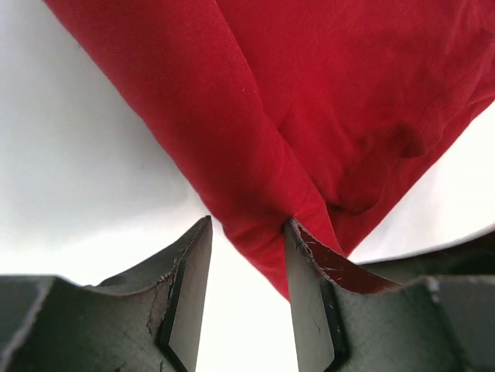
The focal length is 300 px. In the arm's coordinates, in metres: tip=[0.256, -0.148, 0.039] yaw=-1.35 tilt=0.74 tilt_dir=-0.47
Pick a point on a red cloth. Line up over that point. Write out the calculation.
Red cloth: pixel (308, 110)
Going straight down, the gripper lands at: (235, 215)
Offset right in the image ≈ 0.057 m
Offset up in the image ≈ 0.049 m
Image right, in the arm's axes = (cos(yaw), sin(yaw)) = (cos(-1.35), sin(-1.35)) = (0.219, -0.976)
Image up, in the arm's axes = (-sin(yaw), cos(yaw)) = (0.976, 0.219)
Move = offset right × image right + offset up × image up = 0.057 × (0.219, -0.976) + 0.049 × (0.976, 0.219) = (0.060, -0.045) m
New position = tip + move = (0.256, -0.148) + (0.060, -0.045) = (0.316, -0.193) m
Distance to move = √(0.060² + (-0.045)²) = 0.075 m
Lined up before the move (within 0.02 m)? 0.075 ≥ 0.02, so no
